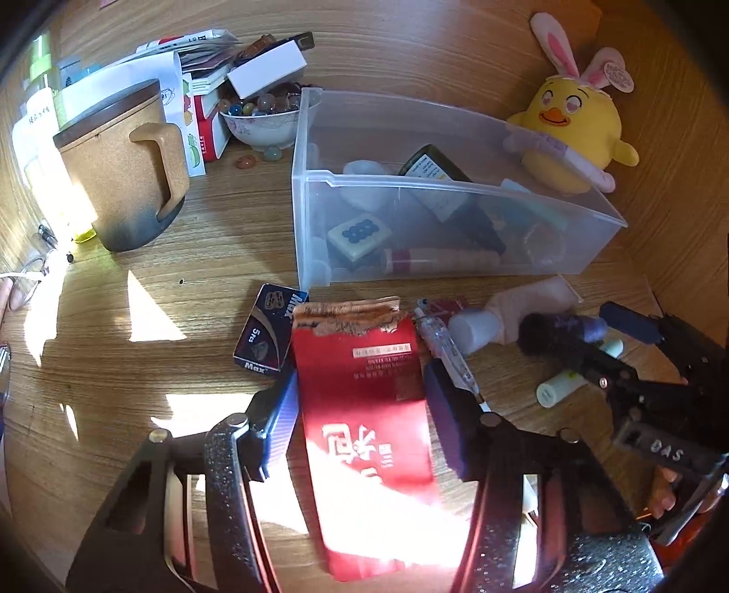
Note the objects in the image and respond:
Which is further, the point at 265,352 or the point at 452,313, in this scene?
the point at 452,313

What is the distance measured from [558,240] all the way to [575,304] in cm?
6.3

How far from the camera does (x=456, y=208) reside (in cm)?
12.6

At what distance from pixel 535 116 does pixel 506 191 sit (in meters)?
0.283

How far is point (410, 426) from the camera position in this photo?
10.3 cm

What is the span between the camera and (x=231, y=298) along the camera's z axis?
15.2cm

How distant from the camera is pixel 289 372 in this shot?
0.104 meters

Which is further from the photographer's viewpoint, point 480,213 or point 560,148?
point 560,148

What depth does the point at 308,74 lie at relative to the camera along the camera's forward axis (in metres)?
0.253

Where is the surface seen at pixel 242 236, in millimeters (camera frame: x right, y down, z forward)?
(-87, -42, 183)

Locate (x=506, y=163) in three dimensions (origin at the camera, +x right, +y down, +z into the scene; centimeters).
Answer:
(16.8, -15.4, 27.4)

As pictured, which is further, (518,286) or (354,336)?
(518,286)

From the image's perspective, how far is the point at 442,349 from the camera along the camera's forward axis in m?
0.136

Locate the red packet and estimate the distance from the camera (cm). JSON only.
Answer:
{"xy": [365, 402], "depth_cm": 10.5}

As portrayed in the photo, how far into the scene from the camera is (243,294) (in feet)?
0.509

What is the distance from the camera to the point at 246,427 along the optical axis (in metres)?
0.071

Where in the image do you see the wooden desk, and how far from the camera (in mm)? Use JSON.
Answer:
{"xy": [205, 297], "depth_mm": 150}

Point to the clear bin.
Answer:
[456, 224]

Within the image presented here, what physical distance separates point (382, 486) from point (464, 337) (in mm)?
83
